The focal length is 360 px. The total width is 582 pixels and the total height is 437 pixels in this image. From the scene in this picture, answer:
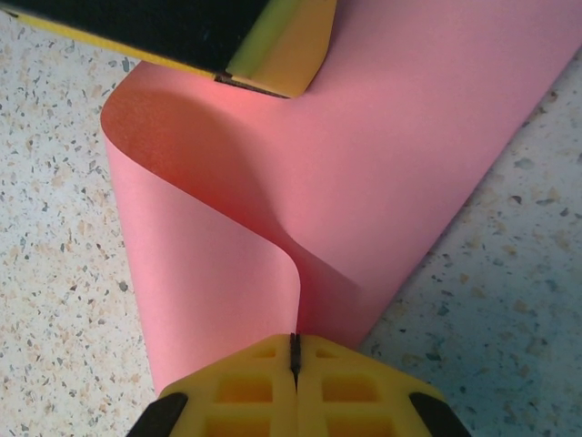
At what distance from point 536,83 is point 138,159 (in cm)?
10.6

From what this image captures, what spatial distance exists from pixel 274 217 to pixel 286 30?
4.9 cm

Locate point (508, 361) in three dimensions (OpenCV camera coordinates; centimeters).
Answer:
(5.1, 3.3, 8.2)

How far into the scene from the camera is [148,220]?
4.19 inches

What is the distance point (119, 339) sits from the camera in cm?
12.0

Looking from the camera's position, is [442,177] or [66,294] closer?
[442,177]

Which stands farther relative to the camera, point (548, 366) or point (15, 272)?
point (15, 272)

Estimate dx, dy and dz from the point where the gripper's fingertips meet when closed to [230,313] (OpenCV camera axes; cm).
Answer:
(-1.9, -0.8, 0.9)

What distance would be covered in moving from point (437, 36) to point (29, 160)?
14.6 cm

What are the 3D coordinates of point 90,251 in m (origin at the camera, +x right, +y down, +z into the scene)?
(-0.071, 0.010, 0.124)

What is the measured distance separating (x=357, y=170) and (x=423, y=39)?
3.5 cm

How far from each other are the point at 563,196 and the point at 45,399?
178mm

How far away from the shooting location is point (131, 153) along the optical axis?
107mm

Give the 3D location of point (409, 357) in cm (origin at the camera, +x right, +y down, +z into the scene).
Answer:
(3.0, 3.4, 9.0)

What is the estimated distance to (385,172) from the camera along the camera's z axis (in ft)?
0.294

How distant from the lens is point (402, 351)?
9.0cm

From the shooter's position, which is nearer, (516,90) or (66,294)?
(516,90)

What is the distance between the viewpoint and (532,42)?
3.09 inches

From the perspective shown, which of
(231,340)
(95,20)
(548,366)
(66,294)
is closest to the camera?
(95,20)

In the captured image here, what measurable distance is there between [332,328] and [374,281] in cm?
1.7

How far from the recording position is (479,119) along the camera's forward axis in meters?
0.082

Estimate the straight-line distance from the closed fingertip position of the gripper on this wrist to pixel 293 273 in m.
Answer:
0.021

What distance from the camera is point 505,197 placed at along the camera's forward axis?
0.270 feet

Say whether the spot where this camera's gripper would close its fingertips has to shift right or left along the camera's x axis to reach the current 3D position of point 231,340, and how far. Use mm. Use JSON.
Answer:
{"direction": "left", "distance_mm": 19}

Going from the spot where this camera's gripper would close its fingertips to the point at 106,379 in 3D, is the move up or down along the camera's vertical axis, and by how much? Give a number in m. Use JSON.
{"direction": "down", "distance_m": 0.020}

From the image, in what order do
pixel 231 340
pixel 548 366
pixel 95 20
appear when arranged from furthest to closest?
pixel 231 340 > pixel 548 366 > pixel 95 20

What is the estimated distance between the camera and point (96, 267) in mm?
124
